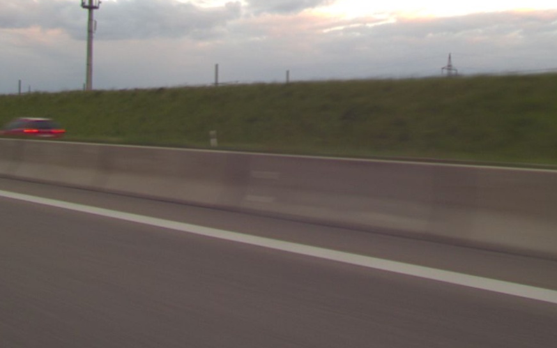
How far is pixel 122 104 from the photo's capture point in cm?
5518

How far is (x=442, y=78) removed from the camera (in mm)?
35971

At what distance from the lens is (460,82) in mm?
34494

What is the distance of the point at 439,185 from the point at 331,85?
34672 mm

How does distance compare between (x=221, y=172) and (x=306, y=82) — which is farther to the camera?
(x=306, y=82)

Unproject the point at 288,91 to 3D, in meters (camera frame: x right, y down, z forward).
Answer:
(0.68, -5.43, 42.66)

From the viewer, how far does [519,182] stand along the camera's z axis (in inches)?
252

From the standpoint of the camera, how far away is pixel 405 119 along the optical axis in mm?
33708

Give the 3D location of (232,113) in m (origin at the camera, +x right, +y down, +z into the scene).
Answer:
(-3.08, -4.01, 43.61)

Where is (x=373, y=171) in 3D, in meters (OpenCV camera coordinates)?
(1.14, -0.04, 7.61)

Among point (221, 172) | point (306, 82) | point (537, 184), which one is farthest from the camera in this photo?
point (306, 82)

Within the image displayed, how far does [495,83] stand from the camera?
3314 cm

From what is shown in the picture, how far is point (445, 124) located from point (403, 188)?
25.5m

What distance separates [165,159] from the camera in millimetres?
10425

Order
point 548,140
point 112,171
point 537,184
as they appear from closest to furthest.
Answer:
point 537,184
point 112,171
point 548,140

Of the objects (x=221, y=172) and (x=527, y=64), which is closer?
(x=221, y=172)

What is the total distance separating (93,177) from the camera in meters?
11.8

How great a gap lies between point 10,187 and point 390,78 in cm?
2942

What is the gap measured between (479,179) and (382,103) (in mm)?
30076

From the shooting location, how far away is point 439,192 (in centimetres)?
696

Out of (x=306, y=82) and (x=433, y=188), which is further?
(x=306, y=82)

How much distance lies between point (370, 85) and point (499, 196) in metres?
33.0

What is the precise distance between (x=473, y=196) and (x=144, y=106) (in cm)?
4814
